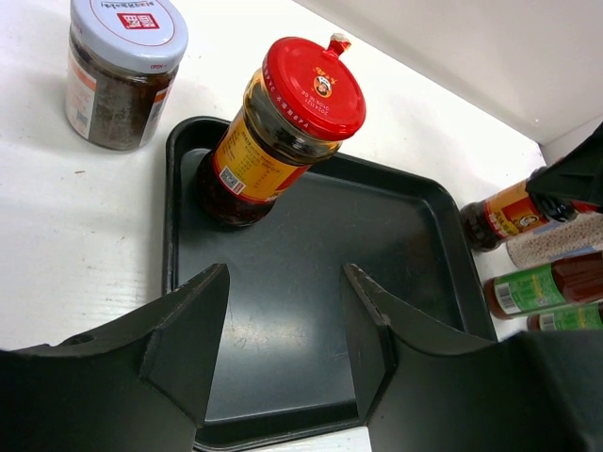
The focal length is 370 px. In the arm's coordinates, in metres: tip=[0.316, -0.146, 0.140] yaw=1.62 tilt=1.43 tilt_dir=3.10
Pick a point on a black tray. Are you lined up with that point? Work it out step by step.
Black tray: pixel (284, 388)
Going straight down, the gripper lands at: (185, 336)
Error right in the image: about 0.077 m
Error up in the image: about -0.027 m
Image right, in the arm's axes = (cos(yaw), sin(yaw)) = (cos(1.62), sin(1.62)) = (-0.049, 0.999)
Image up, in the arm's axes = (-sin(yaw), cos(yaw)) = (-0.999, -0.049)
Move = error right * image right + error up * image up = 0.077 * (-0.049, 0.999) + (-0.027) * (-0.999, -0.049) = (0.023, 0.078) m
Goal = tip + move = (0.316, -0.146) + (0.023, 0.078) = (0.339, -0.068) m
Length of the move = sqrt(0.023^2 + 0.078^2) = 0.081 m
Lined up (within 0.02 m)? 0.081 >= 0.02, so no
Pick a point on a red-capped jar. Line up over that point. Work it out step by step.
Red-capped jar: pixel (304, 105)
Going straight down, the gripper lands at: (185, 336)
Error right in the image: about 0.004 m
Error up in the image: about 0.088 m
Image right, in the arm's axes = (cos(yaw), sin(yaw)) = (cos(1.62), sin(1.62)) = (-0.049, 0.999)
Image up, in the arm's axes = (-sin(yaw), cos(yaw)) = (-0.999, -0.049)
Move = error right * image right + error up * image up = 0.004 * (-0.049, 0.999) + 0.088 * (-0.999, -0.049) = (-0.088, 0.000) m
Goal = tip + move = (0.316, -0.146) + (-0.088, 0.000) = (0.228, -0.146) m
Length of the move = sqrt((-0.088)^2 + 0.000^2) = 0.088 m
Lined up before moving (within 0.02 m)? 0.088 >= 0.02, so no
